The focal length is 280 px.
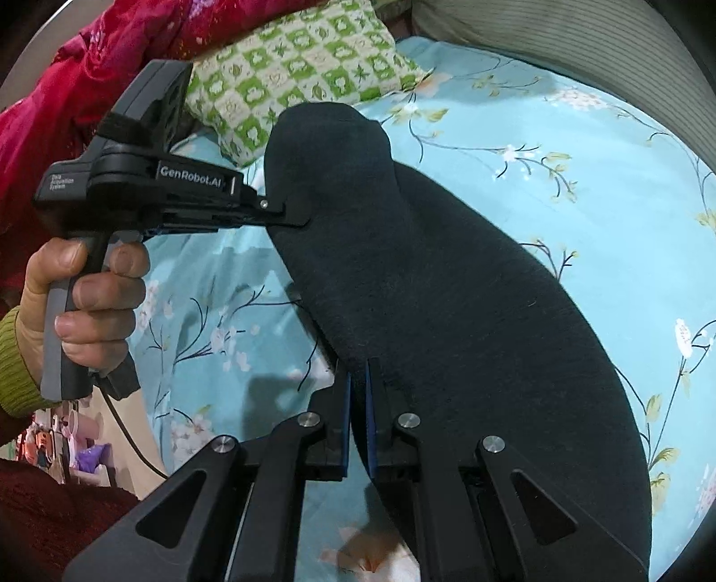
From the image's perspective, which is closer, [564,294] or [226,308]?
[564,294]

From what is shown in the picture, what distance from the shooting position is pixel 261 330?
21.1 cm

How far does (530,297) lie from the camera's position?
0.456 feet

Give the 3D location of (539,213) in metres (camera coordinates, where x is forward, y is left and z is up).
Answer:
(0.190, -0.157, 0.070)

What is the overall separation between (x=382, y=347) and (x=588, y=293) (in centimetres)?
16.1

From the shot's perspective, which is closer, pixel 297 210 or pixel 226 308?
pixel 297 210

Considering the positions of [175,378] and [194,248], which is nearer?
[175,378]

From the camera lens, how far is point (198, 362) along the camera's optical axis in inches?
8.49

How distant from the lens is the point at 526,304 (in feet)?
0.454

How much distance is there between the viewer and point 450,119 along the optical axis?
0.273m

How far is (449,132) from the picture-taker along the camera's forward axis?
0.263 meters

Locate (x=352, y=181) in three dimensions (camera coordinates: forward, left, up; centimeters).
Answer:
(18.3, 0.2, 8.1)

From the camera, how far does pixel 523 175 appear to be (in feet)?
0.690

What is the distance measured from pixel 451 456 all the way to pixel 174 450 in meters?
0.245

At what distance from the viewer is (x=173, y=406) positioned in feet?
0.662

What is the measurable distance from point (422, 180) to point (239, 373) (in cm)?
21.0

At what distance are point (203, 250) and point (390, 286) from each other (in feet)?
0.751
